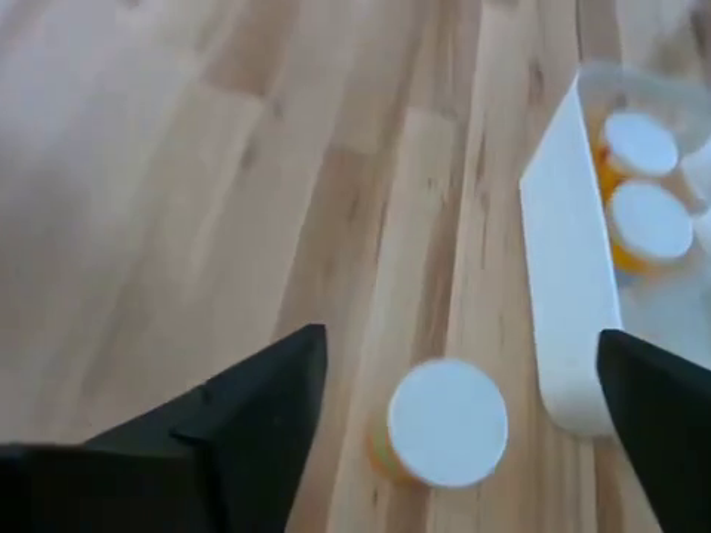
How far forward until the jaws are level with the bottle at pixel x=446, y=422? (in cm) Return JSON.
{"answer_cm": 5.3}
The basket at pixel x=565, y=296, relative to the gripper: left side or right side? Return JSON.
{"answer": "right"}
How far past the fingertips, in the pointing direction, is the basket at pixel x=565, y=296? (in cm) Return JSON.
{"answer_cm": 13.2}
